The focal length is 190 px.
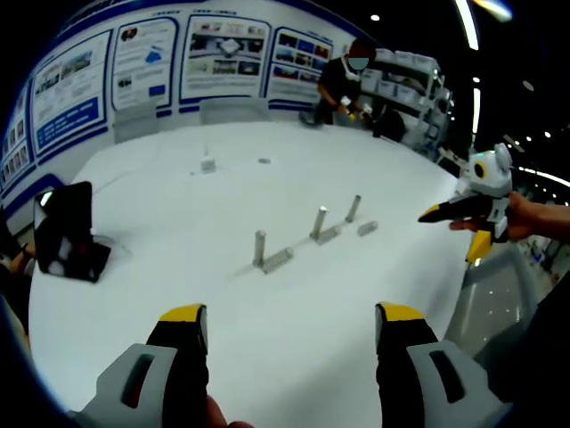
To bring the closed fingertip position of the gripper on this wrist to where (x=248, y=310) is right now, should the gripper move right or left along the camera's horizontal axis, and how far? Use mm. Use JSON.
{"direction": "left", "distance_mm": 50}

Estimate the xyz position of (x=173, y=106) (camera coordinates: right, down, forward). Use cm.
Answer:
(-117.5, -114.4, 142.2)

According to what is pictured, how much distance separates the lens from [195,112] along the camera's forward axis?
1620 mm

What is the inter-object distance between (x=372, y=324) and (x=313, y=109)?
285.0cm

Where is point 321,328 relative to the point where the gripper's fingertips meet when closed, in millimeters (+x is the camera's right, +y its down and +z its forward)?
(37, 71, 78)

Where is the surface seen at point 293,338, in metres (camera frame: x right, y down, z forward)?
(0.006, 0.134, 0.181)

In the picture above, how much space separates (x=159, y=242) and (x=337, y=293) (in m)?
0.278

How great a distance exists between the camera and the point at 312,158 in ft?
2.024

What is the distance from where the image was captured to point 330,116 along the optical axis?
1371 millimetres

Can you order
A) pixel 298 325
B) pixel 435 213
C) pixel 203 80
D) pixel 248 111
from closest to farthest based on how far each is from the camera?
pixel 298 325 → pixel 435 213 → pixel 248 111 → pixel 203 80

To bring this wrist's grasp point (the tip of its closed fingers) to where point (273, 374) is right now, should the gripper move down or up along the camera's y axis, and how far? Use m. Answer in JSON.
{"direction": "down", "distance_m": 0.101}

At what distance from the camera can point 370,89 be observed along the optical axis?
207.0cm

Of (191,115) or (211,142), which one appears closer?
(211,142)

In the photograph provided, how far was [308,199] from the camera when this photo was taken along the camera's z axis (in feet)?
1.333

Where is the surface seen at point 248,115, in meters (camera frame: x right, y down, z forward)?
(-0.236, -0.608, 0.984)

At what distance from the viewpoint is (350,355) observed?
16.7cm

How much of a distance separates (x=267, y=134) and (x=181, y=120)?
4.791 feet

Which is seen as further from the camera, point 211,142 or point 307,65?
point 307,65

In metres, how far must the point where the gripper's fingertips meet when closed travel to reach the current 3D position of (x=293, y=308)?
0.109

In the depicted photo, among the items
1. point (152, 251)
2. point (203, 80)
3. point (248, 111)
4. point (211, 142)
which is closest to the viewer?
point (152, 251)

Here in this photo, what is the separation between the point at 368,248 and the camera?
314mm

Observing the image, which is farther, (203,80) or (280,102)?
(280,102)

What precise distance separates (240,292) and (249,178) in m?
0.293

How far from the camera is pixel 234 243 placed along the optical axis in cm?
27.8

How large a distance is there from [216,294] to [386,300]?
0.773 feet

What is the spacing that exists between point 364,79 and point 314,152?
2.483 metres

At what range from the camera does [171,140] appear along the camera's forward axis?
627mm
